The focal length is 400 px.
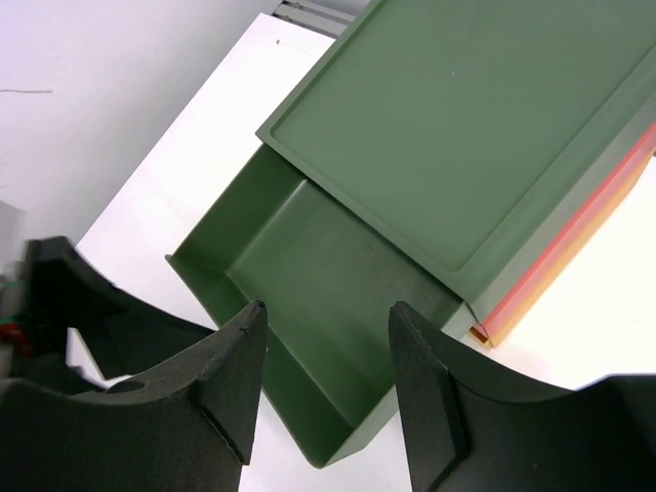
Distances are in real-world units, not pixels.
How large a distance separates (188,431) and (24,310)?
0.155 metres

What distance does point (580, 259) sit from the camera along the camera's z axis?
0.372m

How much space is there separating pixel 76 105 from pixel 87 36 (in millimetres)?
108

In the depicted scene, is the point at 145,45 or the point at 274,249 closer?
the point at 274,249

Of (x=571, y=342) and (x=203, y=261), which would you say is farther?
(x=571, y=342)

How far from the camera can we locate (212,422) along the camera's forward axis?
0.079 metres

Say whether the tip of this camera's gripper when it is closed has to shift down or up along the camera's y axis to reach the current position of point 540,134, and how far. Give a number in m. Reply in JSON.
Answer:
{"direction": "up", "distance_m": 0.079}

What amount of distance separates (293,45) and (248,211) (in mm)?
432

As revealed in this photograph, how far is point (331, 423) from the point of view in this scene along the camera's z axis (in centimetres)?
24.9

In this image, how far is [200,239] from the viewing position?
12.07 inches

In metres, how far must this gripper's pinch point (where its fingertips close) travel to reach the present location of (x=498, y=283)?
0.098

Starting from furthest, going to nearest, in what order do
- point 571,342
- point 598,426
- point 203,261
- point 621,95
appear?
point 571,342 > point 203,261 > point 621,95 > point 598,426

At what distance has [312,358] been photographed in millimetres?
287

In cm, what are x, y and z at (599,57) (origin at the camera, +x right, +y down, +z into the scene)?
(13.2, -9.7, 19.9)

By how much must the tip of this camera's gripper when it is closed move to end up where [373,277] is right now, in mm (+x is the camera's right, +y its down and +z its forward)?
(30, -3, 137)

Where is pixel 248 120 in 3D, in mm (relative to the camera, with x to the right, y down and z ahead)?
(-134, -201, 620)

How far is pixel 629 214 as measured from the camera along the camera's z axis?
0.368 metres

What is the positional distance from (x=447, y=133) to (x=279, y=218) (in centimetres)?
16.5

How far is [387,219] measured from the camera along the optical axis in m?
0.218

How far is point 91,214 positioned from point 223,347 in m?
0.807

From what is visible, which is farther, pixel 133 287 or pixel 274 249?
pixel 133 287

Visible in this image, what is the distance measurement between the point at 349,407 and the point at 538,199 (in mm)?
171

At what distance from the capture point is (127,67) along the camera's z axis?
0.674 m

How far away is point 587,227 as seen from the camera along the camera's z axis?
1.005ft

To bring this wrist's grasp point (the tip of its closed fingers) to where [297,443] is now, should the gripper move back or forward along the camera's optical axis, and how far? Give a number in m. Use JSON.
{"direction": "forward", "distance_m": 0.070}

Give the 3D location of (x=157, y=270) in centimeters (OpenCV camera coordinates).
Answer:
(-26.1, 2.8, 58.8)

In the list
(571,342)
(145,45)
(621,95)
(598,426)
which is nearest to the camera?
(598,426)
